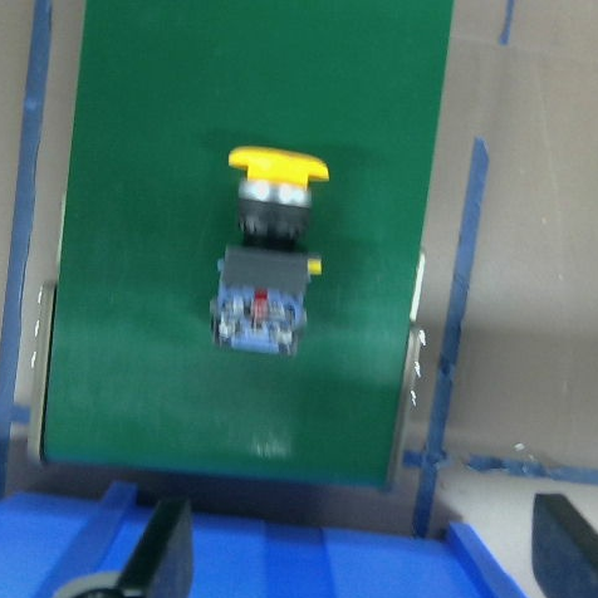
### what's the in-plane offset to the yellow cap at <265, 163> from the tool tip's line
Report lengths in centimetres. Roughly is fine. Leave out the unit. Use signs: + is left and up.
(3, 10)

### How far ahead along the tool axis is the yellow cap at <265, 163> from the TCP? Report lengths in centimetres. Roughly is fine. Leave out the unit.
8

